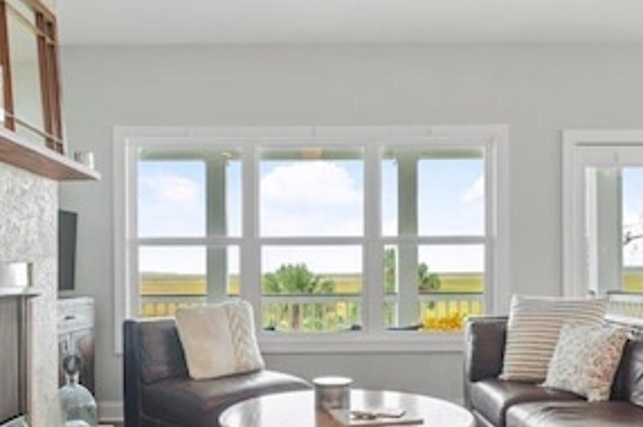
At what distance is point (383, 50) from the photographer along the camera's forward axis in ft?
17.8

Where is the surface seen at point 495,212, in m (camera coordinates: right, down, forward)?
(1.31, 0.00, 5.37)

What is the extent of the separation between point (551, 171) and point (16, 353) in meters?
3.91

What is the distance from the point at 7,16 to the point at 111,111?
2.07 meters

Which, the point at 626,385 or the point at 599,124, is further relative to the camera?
the point at 599,124

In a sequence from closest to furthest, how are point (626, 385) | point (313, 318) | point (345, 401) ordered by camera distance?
point (345, 401)
point (626, 385)
point (313, 318)

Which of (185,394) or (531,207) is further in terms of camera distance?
(531,207)

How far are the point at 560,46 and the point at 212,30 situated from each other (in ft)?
8.46

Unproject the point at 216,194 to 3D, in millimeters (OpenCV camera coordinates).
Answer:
(-794, -132, 5433)

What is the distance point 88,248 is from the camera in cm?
529

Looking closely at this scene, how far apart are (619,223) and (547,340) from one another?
69.7 inches

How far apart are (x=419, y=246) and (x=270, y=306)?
4.02 feet

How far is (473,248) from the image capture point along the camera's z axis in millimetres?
5428

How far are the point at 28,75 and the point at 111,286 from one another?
2168 millimetres

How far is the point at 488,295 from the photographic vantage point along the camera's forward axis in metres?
5.37

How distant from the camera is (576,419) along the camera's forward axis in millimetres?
3049

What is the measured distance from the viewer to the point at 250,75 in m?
5.39

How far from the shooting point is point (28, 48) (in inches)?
138

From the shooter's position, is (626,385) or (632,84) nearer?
(626,385)

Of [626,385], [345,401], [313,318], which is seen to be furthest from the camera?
[313,318]

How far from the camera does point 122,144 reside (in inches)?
209

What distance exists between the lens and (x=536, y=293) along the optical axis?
530cm

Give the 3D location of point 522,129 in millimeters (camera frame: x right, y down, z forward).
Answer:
(1510, -616, 5402)
